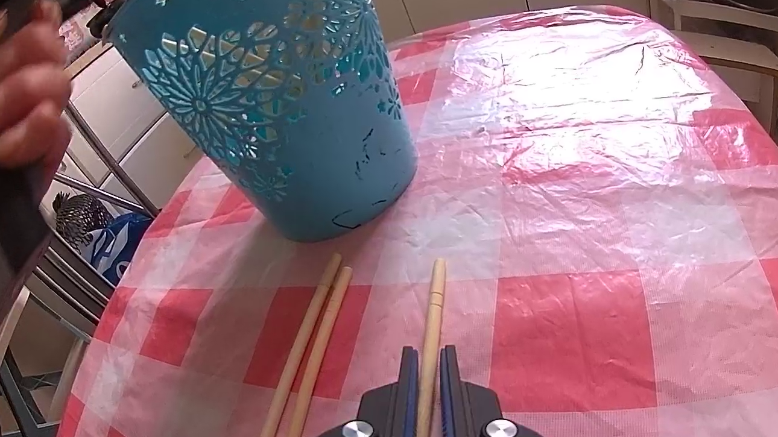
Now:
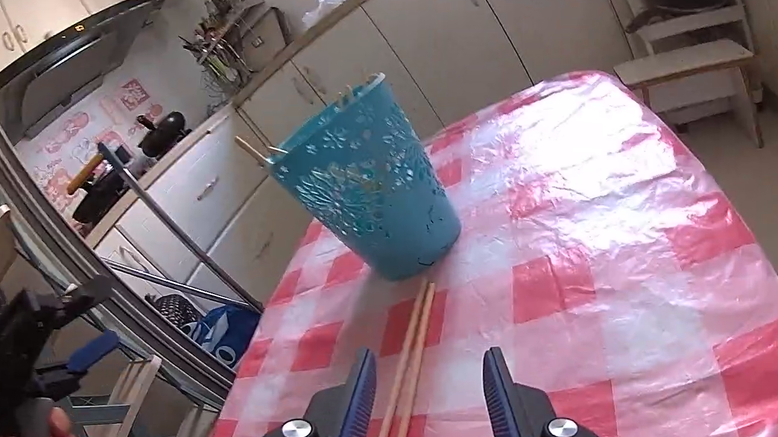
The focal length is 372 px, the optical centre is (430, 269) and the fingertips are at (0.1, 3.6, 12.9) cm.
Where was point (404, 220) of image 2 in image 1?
[319, 146]
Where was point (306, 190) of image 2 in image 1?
[153, 75]
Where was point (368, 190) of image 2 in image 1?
[259, 83]
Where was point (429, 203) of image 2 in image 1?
[369, 124]
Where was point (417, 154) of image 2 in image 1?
[365, 34]
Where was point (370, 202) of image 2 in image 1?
[260, 107]
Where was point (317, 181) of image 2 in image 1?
[168, 60]
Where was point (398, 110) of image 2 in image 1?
out of view
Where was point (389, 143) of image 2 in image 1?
[315, 3]
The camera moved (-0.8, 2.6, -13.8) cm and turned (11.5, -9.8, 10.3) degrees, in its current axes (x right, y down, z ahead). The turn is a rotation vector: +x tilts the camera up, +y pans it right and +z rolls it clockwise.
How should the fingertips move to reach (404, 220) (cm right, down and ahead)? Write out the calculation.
Same point in image 1: (319, 146)
Lens distortion: too large to triangulate
Depth ≈ 30.6 cm
Right of the camera = (x - centre x) * depth / focal length = (404 - 430) * 30.6 / 372 = -2.1 cm
Down from the camera = (y - centre y) * depth / focal length = (220 - 269) * 30.6 / 372 = -4.0 cm
Offset = (right, down, depth) - fingertips = (-2.1, -4.0, 30.6) - (0.1, 3.6, 12.9) = (-2.2, -7.6, 17.7) cm
Between the fingers? no
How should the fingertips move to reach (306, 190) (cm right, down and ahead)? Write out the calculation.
Same point in image 1: (153, 75)
Lens distortion: too large to triangulate
Depth ≈ 27.8 cm
Right of the camera ≈ -9.8 cm
Down from the camera ≈ -6.3 cm
Offset = (right, down, depth) - fingertips = (-9.8, -6.3, 27.8) - (0.1, 3.6, 12.9) = (-9.9, -9.9, 14.9) cm
Between the fingers? no
